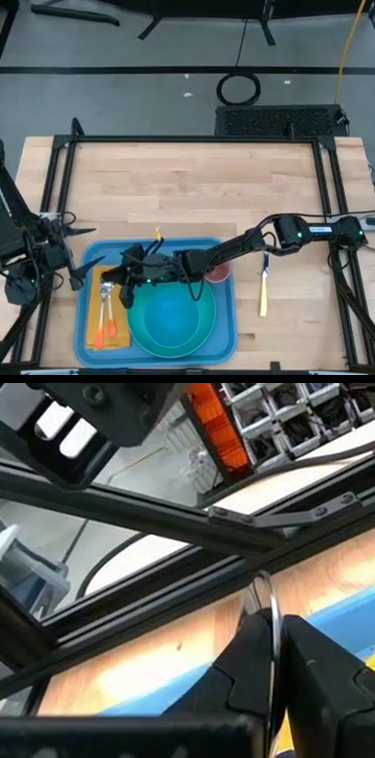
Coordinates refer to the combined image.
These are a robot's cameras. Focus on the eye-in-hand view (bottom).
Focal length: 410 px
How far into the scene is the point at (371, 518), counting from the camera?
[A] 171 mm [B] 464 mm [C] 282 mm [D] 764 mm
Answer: [C] 282 mm
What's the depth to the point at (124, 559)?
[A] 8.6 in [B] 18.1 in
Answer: [B] 18.1 in
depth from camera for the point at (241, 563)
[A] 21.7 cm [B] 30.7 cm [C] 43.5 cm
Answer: [B] 30.7 cm
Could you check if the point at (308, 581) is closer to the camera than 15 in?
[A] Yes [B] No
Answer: [A] Yes
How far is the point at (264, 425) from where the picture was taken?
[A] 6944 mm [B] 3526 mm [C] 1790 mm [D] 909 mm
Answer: [C] 1790 mm
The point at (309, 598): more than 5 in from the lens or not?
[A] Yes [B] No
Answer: [A] Yes
